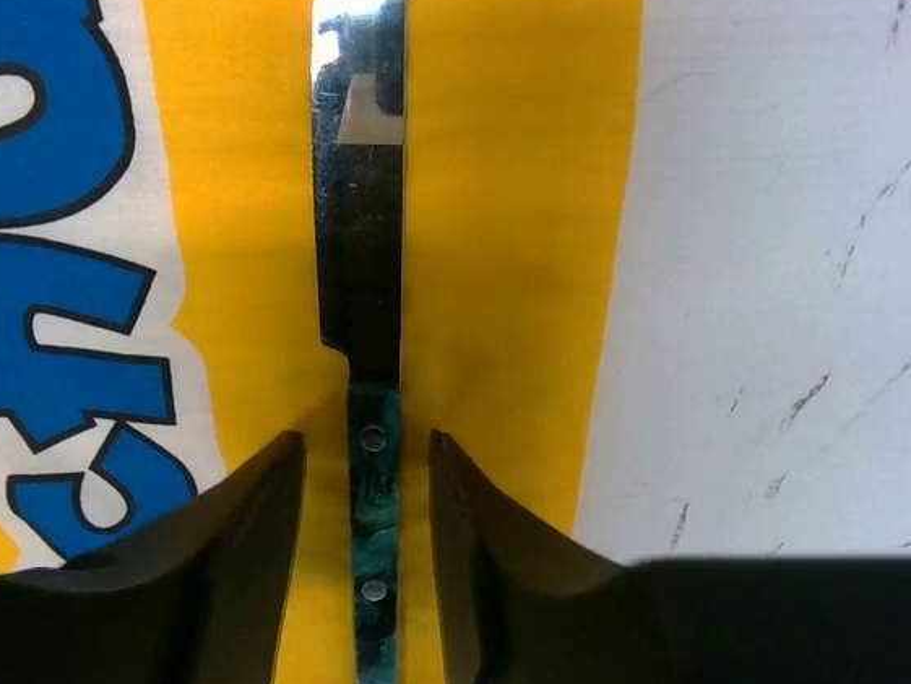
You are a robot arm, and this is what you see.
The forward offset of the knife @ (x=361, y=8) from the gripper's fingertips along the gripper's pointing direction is 3.6 cm.
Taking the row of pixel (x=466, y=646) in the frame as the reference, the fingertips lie above it.
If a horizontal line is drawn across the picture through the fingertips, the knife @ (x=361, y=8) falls above it.
